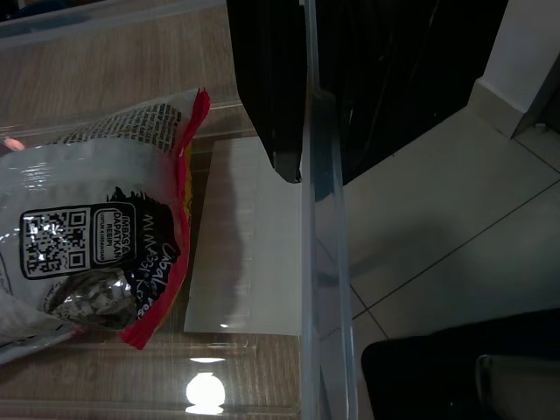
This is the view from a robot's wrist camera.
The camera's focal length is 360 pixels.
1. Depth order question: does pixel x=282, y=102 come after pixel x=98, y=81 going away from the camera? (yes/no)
no
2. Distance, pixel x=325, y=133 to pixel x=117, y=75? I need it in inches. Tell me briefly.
It comes to 9.8 inches.
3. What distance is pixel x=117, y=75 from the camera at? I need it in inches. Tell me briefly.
Pixel x=117, y=75 sits about 10.7 inches away.
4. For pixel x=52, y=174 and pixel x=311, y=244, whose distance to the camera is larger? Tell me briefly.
Pixel x=52, y=174 is further.
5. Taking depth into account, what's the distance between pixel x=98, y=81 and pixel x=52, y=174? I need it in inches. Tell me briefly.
Estimated: 6.4 inches.
